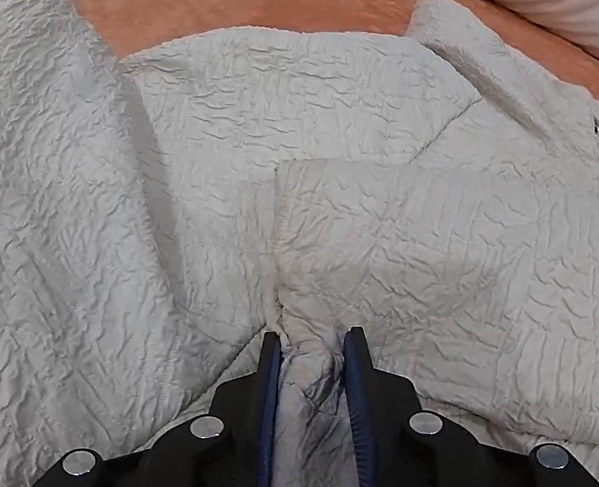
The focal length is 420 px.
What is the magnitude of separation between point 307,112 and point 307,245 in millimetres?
67

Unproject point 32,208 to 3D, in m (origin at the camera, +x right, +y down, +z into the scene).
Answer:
(-0.077, -0.010, 0.103)

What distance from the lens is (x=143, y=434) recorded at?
89 millimetres

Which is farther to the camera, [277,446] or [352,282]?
[352,282]

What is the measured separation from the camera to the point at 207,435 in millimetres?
71

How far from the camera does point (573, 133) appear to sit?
0.647 feet

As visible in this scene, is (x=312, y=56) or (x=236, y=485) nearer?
(x=236, y=485)

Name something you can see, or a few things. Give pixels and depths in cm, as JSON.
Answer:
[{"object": "large cream crinkled jacket", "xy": [374, 141], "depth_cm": 16.4}]

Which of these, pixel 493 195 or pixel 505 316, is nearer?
pixel 505 316

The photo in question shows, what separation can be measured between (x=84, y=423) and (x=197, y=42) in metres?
0.17

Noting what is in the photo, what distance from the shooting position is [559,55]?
41.1 centimetres

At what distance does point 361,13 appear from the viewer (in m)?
0.33

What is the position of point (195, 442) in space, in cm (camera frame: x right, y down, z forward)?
(-1.9, 3.6, 6.9)

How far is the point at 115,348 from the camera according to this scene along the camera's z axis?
0.10 m

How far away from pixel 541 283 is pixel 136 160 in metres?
0.14

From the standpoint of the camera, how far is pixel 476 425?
10.3cm

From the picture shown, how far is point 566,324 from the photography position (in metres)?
0.11

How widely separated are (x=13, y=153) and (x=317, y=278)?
0.10m
